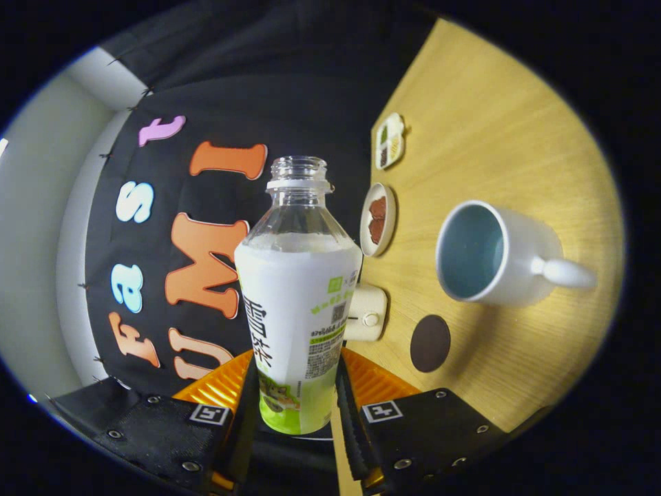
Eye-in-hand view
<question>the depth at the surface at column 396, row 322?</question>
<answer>0.424 metres</answer>
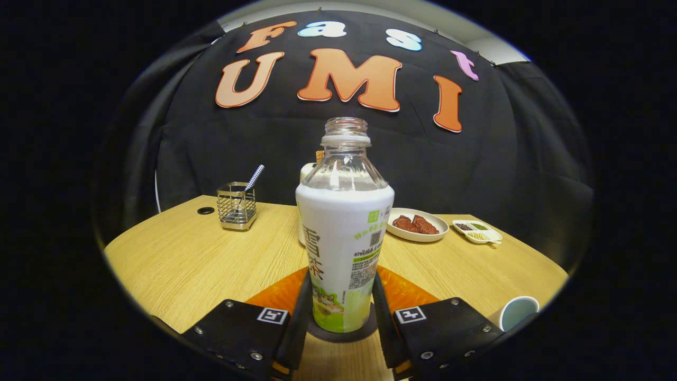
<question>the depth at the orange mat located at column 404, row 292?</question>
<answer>0.095 metres</answer>
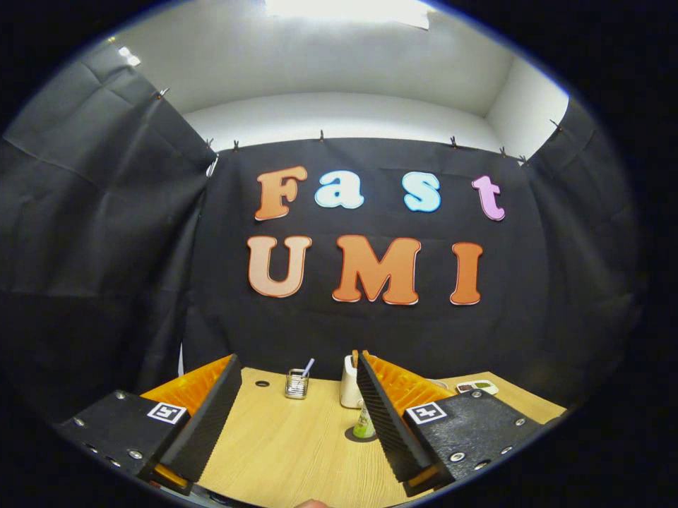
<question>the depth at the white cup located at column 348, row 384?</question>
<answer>0.577 metres</answer>
